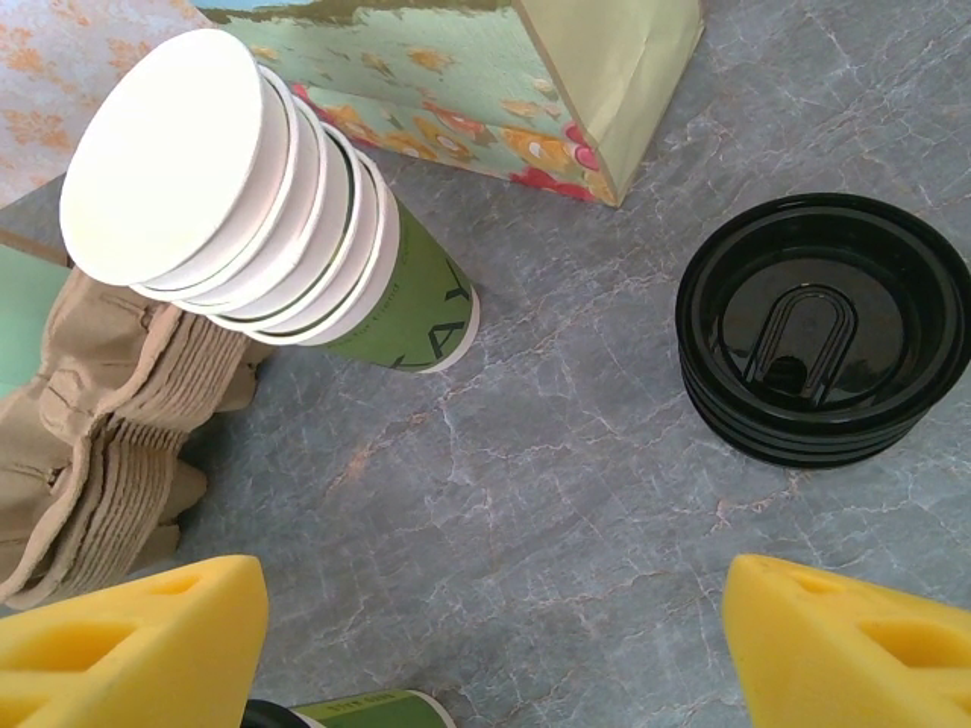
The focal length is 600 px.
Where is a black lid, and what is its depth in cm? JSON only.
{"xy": [824, 304], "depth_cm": 21.3}
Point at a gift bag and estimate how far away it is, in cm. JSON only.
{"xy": [543, 94], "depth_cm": 22.8}
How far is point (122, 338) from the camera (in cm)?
35.6
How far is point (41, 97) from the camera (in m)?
0.505
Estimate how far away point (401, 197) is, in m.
0.372
